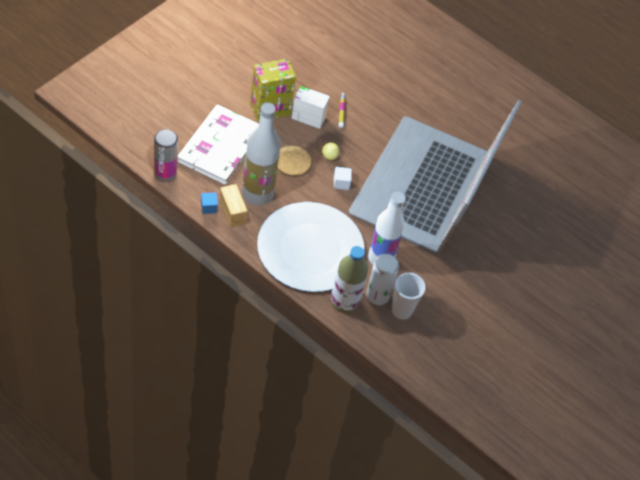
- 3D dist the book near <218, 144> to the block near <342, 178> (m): 0.31
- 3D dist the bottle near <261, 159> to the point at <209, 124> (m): 0.29
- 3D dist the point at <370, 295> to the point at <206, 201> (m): 0.43
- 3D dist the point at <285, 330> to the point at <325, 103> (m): 1.03
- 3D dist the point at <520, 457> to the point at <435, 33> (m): 1.21
